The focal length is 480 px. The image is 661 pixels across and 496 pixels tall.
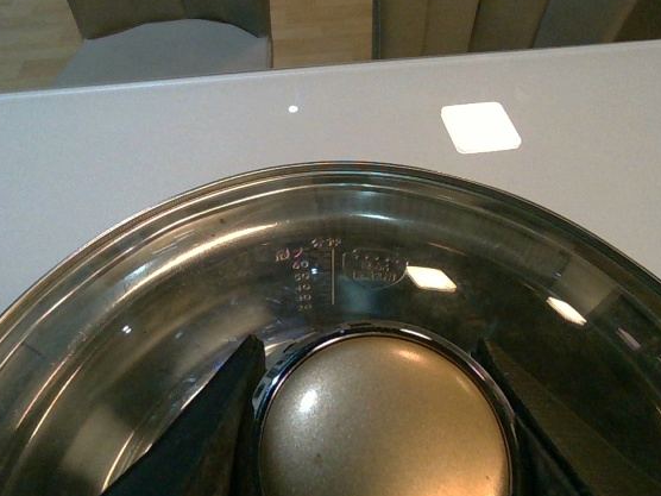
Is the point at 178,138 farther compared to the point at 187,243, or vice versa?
the point at 178,138

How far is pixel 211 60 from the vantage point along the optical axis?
1052 mm

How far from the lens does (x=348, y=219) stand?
19.1cm

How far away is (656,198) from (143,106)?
465 millimetres

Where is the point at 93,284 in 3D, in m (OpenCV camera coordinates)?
(-0.083, 0.013, 0.163)

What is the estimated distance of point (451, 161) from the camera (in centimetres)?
41.4

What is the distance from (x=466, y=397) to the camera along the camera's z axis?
7.9 centimetres

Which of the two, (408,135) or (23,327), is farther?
(408,135)

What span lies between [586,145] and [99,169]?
1.416ft

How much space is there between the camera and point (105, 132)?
0.439 metres

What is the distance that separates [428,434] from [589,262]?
12.6cm

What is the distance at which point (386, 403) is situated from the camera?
0.079 metres

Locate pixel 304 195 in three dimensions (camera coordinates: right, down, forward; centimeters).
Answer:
(-1.0, -2.1, 18.9)

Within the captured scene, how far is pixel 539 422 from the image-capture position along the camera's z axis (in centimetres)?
7.3

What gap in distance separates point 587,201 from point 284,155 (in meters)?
0.254

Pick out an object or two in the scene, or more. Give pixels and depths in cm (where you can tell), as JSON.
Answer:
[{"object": "printed level scale", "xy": [313, 274]}, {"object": "glass lid", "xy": [123, 320]}, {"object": "lid knob", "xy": [383, 439], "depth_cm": 7.6}]

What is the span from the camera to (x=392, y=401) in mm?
80

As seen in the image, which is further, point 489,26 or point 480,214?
point 489,26
